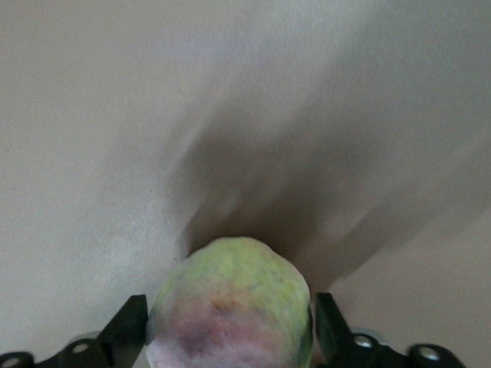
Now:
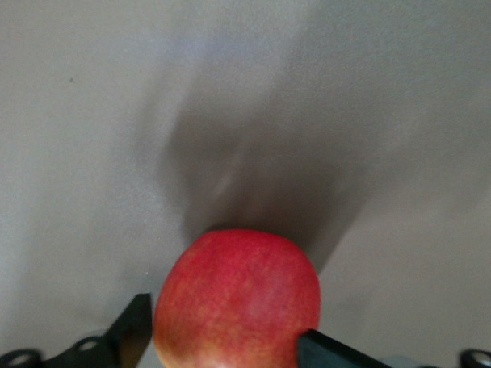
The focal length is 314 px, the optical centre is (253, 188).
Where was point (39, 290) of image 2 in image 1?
out of view
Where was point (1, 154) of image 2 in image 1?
[99, 300]
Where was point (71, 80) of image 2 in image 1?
[175, 264]
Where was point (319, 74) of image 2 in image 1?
[373, 296]
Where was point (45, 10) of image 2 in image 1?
[171, 219]
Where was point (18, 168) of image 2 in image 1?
[109, 312]
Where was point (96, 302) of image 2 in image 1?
out of view
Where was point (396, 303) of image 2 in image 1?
out of view
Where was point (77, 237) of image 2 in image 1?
out of view
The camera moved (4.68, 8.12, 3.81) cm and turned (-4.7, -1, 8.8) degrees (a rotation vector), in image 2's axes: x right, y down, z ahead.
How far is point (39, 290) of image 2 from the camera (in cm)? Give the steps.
Same point in image 1: out of view, so can't triangulate
Depth by eye ≈ 18.7 cm
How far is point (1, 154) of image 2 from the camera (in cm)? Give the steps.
Same point in image 1: (99, 300)
Lens distortion: small
Corrected for the turn = (99, 300) rotated by (4.7, 1, -8.8) degrees = (126, 292)
Parallax in y = 292 − 154 = 138 px
Pixels from centre = 292 − 188 = 104 px
Depth = (focal length × move down − pixels from centre × move ahead) ÷ parallax = (314 × 8.12 − 104 × 3.81) ÷ 138 = (2549.68 − 396.24) ÷ 138 = 2153.44 ÷ 138 = 15.6 cm
